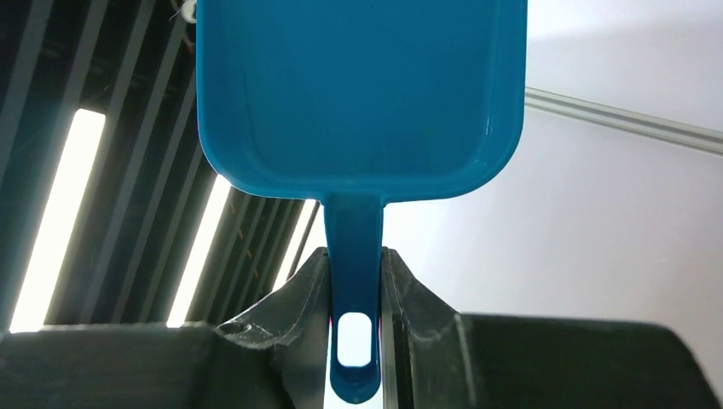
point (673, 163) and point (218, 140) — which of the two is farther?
point (673, 163)

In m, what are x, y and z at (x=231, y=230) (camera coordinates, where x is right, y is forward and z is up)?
(-0.704, 2.036, -0.156)

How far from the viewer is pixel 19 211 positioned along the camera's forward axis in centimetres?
139.6

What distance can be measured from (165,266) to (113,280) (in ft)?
0.814

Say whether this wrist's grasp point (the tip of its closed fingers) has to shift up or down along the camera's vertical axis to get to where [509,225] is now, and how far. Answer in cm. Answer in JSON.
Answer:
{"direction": "down", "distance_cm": 3.1}

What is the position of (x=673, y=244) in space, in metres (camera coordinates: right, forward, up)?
(0.564, 0.646, -0.074)

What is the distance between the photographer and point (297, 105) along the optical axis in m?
0.130

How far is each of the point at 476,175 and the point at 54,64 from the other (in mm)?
1767

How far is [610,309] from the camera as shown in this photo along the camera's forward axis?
682 millimetres

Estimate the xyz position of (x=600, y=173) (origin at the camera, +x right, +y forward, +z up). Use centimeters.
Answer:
(47.3, 70.7, 5.7)

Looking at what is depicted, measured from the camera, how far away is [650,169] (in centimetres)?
67.0

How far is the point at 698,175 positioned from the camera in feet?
2.095

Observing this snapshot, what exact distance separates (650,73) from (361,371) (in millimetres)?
783

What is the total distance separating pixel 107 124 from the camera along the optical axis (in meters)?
1.501

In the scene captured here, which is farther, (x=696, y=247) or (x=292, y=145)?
(x=696, y=247)

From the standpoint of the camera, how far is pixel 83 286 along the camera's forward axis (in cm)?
163.8

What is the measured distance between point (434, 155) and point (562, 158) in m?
0.727

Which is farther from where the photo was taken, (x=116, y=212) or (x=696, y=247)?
(x=116, y=212)

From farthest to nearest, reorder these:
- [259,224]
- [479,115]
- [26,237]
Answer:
[259,224]
[26,237]
[479,115]

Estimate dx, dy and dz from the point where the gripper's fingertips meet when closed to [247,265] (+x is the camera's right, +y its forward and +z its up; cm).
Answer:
(-65.2, 203.4, -35.8)

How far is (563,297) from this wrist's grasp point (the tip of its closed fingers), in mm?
724

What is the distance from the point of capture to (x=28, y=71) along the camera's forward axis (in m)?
1.281

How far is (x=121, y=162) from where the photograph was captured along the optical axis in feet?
5.210

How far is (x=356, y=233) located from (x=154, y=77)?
5.825ft

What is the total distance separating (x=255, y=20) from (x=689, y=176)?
812mm

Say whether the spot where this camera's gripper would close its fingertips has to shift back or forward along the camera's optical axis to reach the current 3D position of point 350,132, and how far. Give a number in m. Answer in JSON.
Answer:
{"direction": "back", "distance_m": 0.018}

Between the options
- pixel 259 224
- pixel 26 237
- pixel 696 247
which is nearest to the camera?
pixel 696 247
